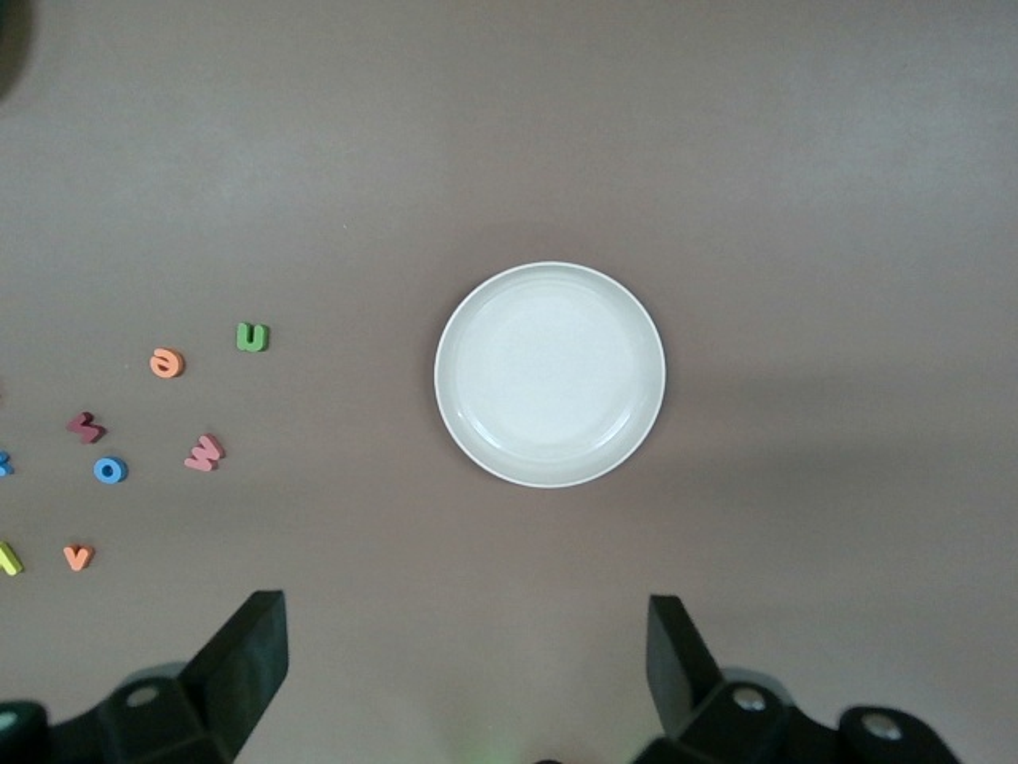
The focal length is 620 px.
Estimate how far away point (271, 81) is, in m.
0.501
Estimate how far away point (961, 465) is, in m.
0.566
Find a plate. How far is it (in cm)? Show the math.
Location: (549, 358)
Edge pixels: (435, 375), (664, 375)
Size in pixels = 664 − 435 = 229 px
Real size ≈ 19.8 cm
Depth = focal length × real size ÷ size in pixels = 620 × 19.8 ÷ 229 = 53.6 cm
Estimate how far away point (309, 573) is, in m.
0.598
